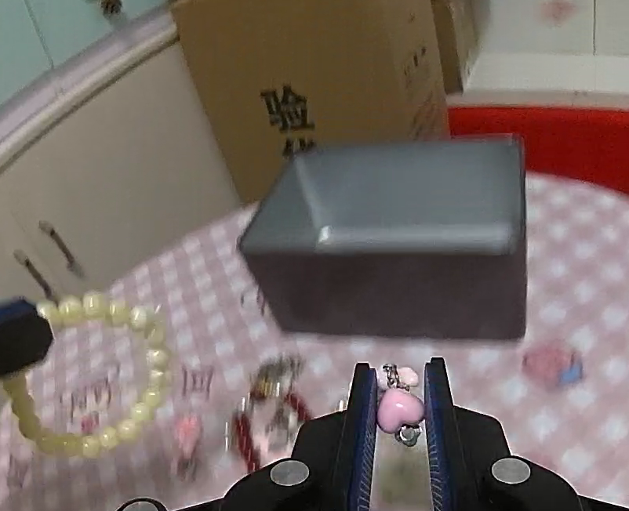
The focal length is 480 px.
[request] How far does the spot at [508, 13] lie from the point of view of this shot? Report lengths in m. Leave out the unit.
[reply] 1.26
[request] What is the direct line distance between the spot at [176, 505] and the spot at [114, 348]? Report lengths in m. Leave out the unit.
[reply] 0.14
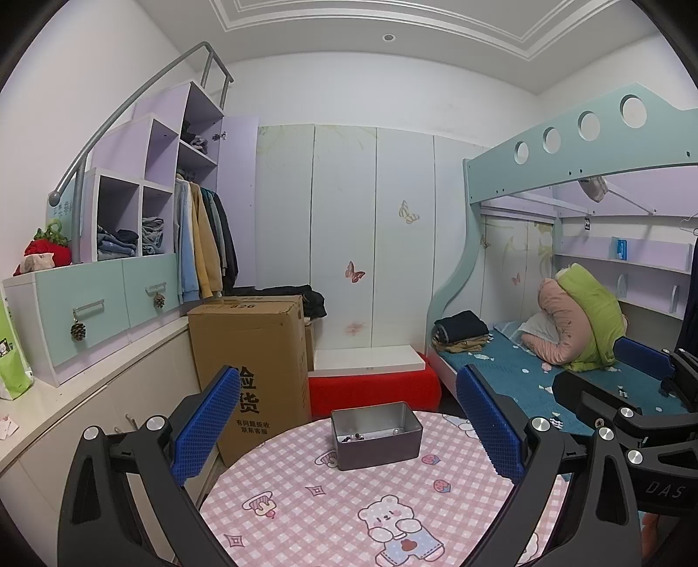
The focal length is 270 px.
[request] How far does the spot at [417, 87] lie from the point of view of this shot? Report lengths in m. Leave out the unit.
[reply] 1.52
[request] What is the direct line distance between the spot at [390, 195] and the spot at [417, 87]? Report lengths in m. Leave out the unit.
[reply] 0.92
